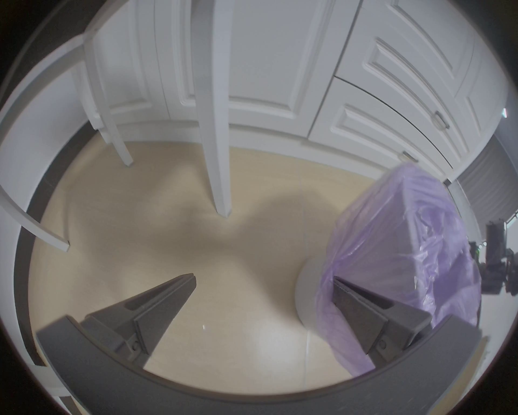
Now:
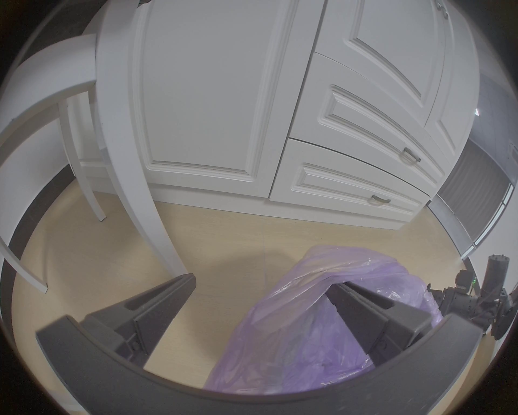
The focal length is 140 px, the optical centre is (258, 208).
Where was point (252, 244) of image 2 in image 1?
[290, 181]
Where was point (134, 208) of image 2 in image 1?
[212, 95]
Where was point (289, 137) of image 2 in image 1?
[335, 76]
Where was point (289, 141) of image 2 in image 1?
[334, 80]
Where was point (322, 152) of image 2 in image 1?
[364, 96]
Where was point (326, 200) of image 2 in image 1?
[361, 148]
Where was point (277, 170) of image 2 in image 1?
[320, 108]
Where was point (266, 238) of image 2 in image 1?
[303, 177]
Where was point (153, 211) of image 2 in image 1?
[224, 108]
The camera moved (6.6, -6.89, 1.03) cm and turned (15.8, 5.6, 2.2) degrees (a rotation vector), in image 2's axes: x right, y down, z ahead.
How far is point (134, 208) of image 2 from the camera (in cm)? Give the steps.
Match in image 1: (212, 95)
Lens distortion: too large to triangulate
Estimated depth ~ 10.9 cm
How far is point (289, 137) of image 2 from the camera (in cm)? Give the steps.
Match in image 1: (335, 76)
Lens distortion: too large to triangulate
Estimated depth ~ 28.9 cm
